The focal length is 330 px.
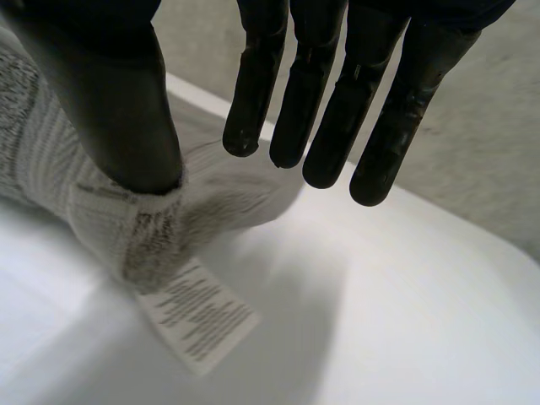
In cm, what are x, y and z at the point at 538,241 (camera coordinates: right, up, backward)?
(46.0, -7.1, -55.7)

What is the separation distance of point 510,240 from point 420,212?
19.5 cm

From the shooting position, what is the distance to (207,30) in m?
0.626

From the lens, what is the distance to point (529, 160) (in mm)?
528

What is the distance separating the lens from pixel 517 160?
53.3cm

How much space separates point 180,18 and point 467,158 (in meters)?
0.580

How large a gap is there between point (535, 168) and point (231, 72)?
0.545 metres

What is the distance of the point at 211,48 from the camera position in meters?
0.633

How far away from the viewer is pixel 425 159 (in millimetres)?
574

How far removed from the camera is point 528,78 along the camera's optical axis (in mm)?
498

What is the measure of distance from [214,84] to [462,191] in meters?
0.496

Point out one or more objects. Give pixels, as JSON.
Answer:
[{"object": "label", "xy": [198, 324]}]

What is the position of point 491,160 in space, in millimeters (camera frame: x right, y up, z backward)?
(371, 64, -544)

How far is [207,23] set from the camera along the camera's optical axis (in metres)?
0.622

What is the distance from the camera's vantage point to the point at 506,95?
0.512 m

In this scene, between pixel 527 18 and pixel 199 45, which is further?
pixel 199 45
